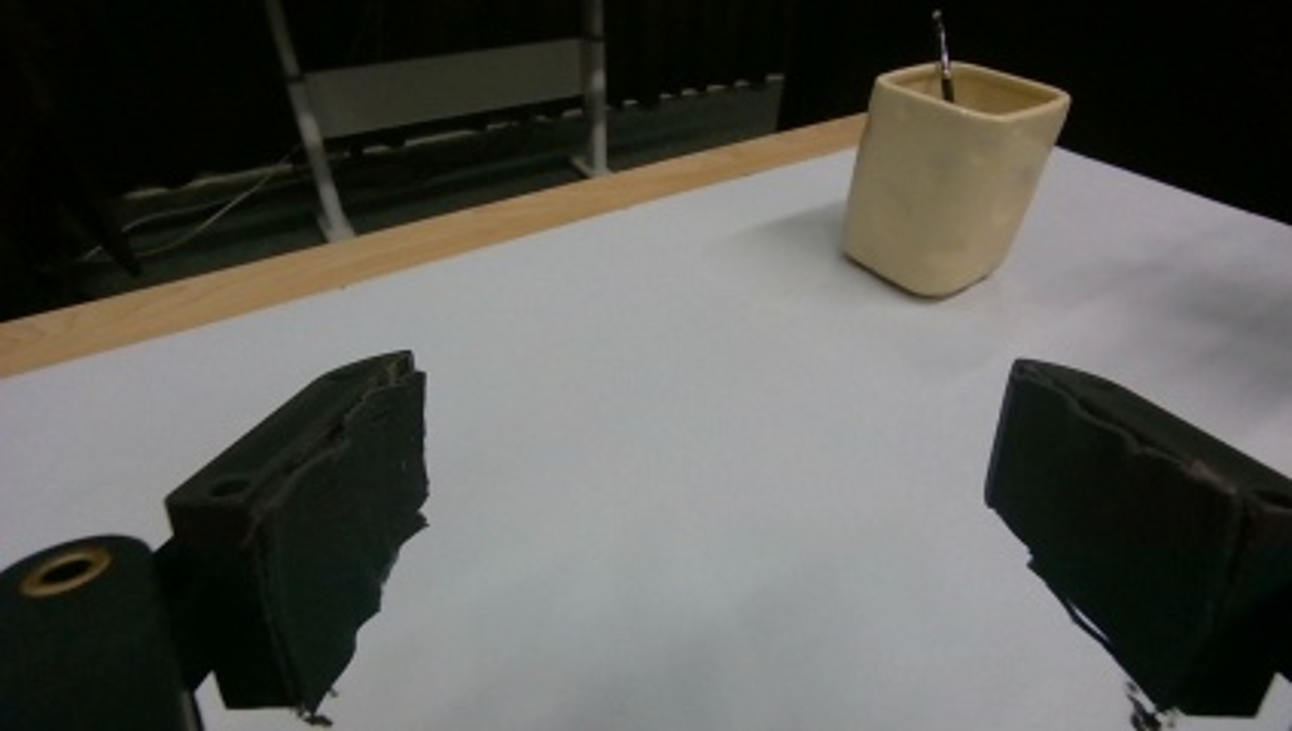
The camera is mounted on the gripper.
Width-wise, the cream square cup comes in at 4 in.
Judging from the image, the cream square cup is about 6 in long.
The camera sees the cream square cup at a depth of 13 in.
